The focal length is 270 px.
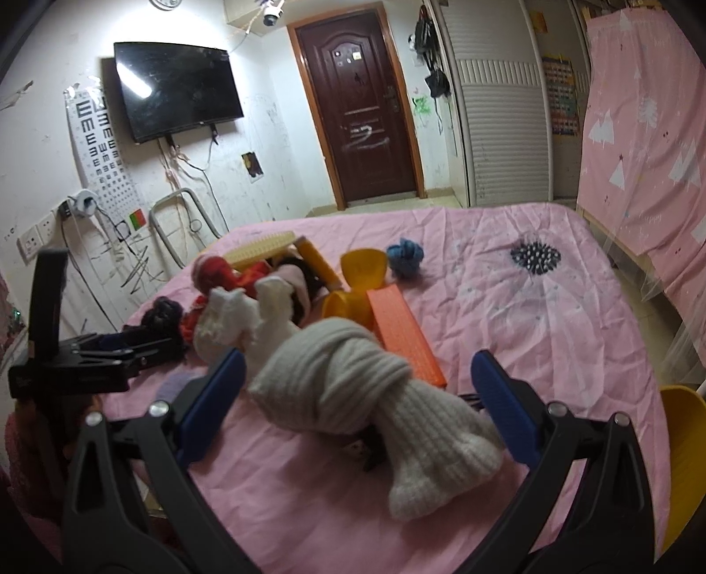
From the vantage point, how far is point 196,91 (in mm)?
1016

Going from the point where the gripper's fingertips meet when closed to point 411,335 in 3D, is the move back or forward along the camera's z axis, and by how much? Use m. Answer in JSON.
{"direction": "forward", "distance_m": 0.025}

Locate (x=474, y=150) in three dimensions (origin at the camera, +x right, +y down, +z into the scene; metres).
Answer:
(0.846, -0.926, 1.690)

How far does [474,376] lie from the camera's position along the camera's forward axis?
10.5 centimetres

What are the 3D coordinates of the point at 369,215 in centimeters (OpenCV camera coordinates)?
(1.6, -8.8, 37.7)

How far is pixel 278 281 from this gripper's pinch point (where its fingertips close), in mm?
63

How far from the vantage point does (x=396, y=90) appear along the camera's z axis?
2.048m

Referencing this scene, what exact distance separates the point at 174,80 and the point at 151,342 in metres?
1.421

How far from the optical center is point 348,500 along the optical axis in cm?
9.7

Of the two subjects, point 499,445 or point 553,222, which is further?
point 553,222

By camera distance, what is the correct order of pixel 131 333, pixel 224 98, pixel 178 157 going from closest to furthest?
pixel 131 333, pixel 178 157, pixel 224 98

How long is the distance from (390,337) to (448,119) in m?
2.203

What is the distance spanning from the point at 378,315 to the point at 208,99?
1.648m

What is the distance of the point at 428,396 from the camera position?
9.9cm

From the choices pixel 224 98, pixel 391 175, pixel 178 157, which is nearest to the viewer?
pixel 178 157

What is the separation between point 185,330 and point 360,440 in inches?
7.06

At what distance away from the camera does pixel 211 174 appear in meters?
1.303

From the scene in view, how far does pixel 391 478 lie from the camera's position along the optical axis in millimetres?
103

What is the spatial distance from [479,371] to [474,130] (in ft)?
6.597

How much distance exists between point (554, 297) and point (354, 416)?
0.173 m

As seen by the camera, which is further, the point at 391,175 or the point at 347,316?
the point at 391,175

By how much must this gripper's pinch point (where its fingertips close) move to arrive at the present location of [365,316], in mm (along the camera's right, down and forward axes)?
(4, -12, 46)

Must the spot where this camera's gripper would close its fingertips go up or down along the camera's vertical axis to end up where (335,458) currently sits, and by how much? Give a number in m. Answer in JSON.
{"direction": "down", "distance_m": 0.056}

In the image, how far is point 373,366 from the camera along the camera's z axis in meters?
0.103

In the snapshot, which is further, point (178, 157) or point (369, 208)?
point (369, 208)

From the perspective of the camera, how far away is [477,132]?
5.259 feet

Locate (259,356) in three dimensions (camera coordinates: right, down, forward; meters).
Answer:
(-0.060, 0.048, 0.153)
